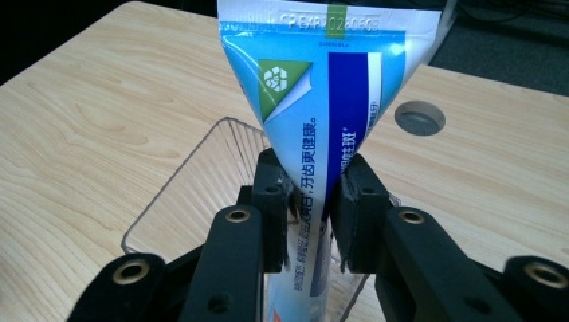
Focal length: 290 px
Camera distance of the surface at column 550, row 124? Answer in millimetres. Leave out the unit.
278
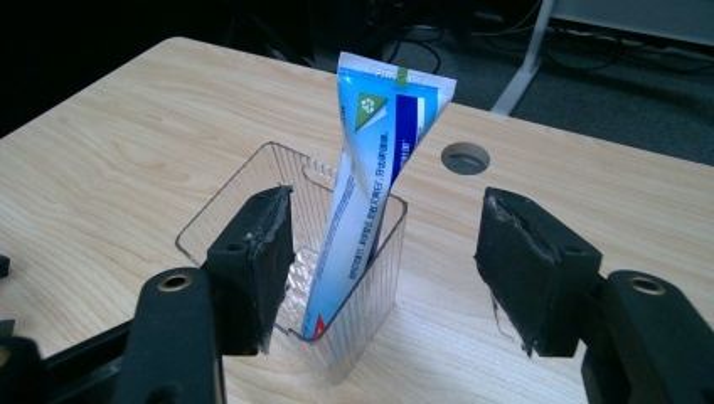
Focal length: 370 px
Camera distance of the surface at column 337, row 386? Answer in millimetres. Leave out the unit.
253
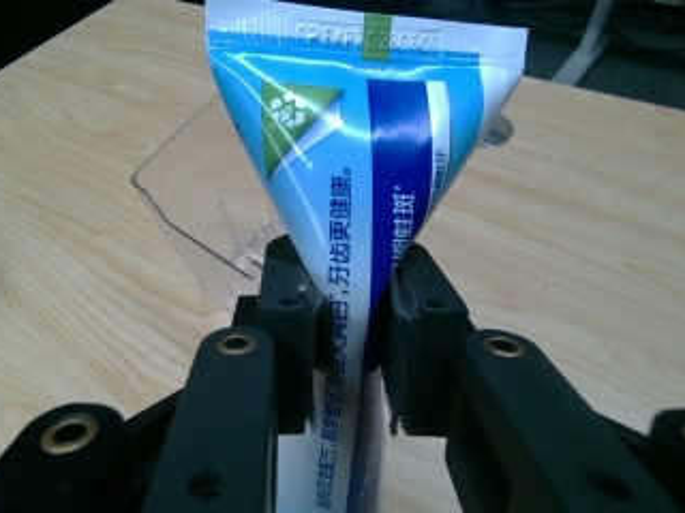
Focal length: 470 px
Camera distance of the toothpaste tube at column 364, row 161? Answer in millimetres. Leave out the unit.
79
